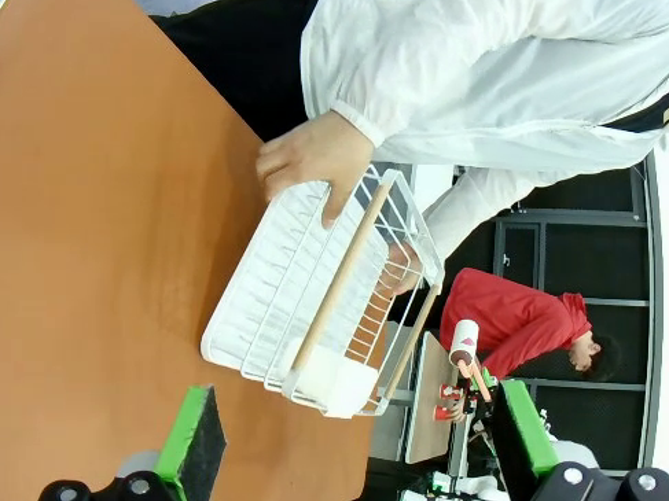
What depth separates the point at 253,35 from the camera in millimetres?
715

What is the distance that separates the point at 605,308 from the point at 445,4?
9.668 feet

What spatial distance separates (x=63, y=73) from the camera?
38.3cm

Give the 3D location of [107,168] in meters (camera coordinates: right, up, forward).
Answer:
(-0.219, 0.080, 0.444)

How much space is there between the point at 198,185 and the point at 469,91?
0.386 m

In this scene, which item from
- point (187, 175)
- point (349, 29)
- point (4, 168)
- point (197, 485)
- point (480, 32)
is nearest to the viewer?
point (197, 485)

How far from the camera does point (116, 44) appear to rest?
1.441 feet

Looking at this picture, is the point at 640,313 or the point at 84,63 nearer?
the point at 84,63

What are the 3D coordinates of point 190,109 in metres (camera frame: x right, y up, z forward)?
(-0.171, 0.167, 0.557)

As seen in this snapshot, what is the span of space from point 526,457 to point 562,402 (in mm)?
3120

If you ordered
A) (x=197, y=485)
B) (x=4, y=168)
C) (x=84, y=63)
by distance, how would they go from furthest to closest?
(x=84, y=63) > (x=4, y=168) > (x=197, y=485)

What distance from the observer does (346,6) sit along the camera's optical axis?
0.653 metres

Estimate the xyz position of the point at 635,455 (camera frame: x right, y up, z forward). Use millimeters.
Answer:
(1831, -1250, 2473)

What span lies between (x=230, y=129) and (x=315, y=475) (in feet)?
2.168

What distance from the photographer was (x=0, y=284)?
33.4cm

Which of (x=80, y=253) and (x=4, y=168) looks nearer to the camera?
(x=4, y=168)

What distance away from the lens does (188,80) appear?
55.0cm

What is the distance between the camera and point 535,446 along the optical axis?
10.5cm

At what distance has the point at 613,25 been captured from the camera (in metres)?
0.516

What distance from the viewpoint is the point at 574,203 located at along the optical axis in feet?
10.444

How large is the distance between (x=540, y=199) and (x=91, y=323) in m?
3.344

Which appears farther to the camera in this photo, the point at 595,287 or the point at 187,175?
the point at 595,287

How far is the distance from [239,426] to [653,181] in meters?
3.321
